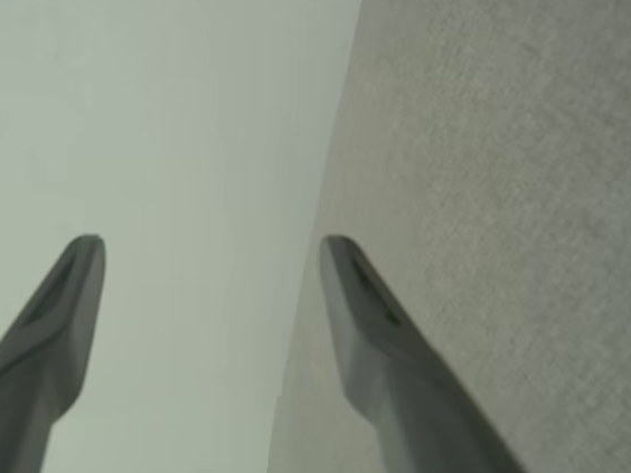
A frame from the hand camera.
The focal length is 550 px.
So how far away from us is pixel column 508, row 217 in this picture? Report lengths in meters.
about 0.193m

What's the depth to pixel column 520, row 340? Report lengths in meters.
about 0.191m

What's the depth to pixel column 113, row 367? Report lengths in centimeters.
about 84.3cm

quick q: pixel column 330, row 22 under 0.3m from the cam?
no

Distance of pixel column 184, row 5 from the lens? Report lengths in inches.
about 21.8in

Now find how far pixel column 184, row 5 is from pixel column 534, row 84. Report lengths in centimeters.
about 46.9cm

